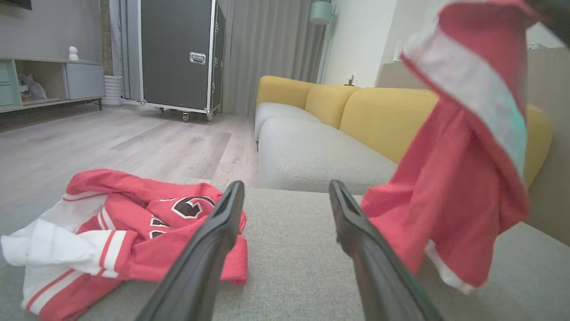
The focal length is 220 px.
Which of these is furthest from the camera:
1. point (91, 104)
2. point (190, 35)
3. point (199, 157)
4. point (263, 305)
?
point (91, 104)

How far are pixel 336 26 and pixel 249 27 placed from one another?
123.6cm

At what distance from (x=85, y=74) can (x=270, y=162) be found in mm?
2341

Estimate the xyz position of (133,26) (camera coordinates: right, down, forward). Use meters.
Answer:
(-2.057, -1.955, 2.840)

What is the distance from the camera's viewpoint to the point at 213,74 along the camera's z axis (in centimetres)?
241.9

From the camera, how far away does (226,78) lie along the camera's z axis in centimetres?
329.4

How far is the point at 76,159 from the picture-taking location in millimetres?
1199

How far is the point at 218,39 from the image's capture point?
8.113ft

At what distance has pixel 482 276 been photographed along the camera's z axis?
0.20 m

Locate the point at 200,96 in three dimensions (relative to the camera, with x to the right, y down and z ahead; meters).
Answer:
(-0.917, -0.809, 2.349)

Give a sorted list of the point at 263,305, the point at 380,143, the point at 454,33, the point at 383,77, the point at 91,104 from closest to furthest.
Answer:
the point at 454,33 → the point at 263,305 → the point at 380,143 → the point at 383,77 → the point at 91,104

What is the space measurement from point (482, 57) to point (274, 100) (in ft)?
8.82

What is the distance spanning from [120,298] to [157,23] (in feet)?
8.64

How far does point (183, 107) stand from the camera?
2.36 metres

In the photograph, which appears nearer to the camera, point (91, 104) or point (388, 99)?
point (388, 99)

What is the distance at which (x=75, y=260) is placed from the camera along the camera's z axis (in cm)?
16.3

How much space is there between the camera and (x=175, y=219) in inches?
8.91

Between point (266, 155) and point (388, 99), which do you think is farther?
point (388, 99)

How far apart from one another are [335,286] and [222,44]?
10.841 ft

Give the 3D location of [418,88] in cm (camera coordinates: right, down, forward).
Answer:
(84.2, -52.0, 135.6)

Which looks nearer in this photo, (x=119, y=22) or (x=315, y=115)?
(x=315, y=115)

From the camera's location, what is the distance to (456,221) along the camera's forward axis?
20.8cm

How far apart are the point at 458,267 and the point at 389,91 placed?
1225 millimetres
